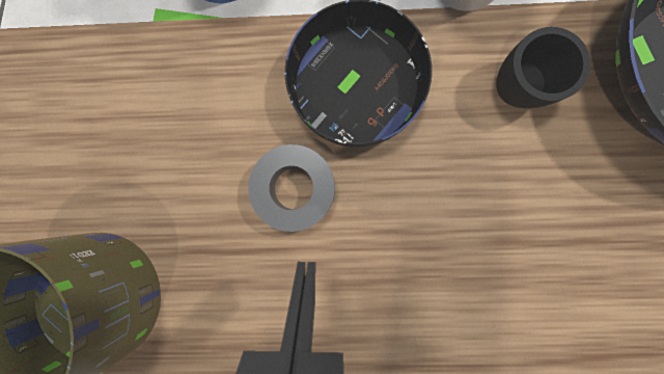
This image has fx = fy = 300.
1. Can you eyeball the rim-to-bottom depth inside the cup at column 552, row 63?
around 3 cm
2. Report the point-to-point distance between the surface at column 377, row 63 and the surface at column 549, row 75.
around 13 cm
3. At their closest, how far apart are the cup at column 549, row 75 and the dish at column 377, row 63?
around 5 cm
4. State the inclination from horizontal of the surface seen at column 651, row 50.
around 0 degrees
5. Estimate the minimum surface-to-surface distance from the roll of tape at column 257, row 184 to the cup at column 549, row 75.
around 13 cm
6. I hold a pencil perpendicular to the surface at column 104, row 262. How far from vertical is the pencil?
around 89 degrees
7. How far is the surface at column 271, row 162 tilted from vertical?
around 90 degrees
